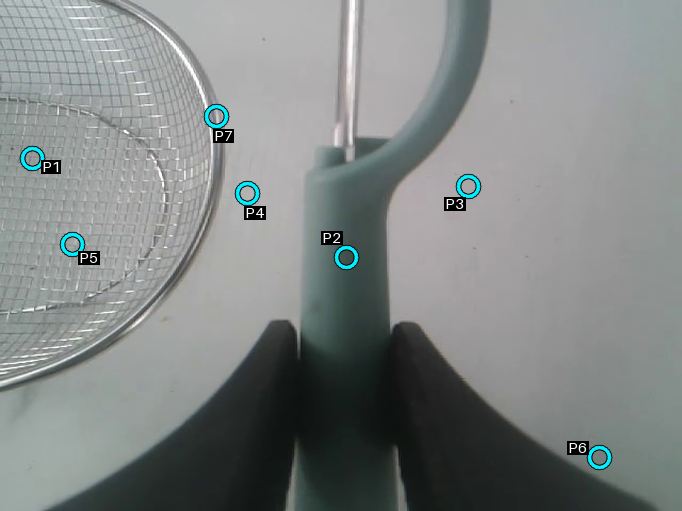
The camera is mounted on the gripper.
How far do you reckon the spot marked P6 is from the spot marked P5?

0.290 metres.

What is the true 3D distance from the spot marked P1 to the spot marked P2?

0.280 metres.

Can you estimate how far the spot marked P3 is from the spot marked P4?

0.124 metres.

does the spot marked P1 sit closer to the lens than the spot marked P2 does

No.

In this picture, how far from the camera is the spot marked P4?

0.299 metres.

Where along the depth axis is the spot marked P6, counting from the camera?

0.248 metres.

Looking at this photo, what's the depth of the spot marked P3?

0.291 metres.

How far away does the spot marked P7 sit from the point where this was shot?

0.246 metres.

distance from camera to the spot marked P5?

0.294 metres.

